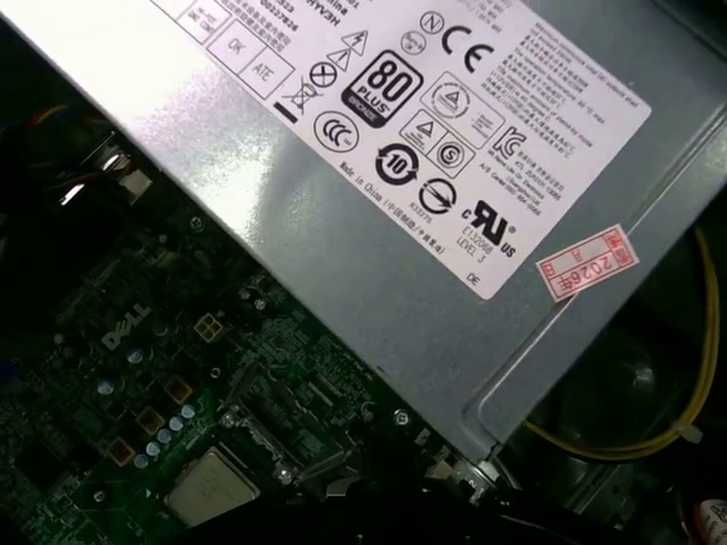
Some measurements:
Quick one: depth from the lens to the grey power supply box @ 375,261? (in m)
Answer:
About 0.070 m.
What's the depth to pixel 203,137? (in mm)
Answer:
About 73 mm.
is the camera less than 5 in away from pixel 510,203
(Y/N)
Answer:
Y.
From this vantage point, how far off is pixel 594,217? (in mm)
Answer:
About 71 mm.
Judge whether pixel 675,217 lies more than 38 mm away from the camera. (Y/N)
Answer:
Y.
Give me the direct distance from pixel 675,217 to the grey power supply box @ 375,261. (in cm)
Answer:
About 4.8 cm.
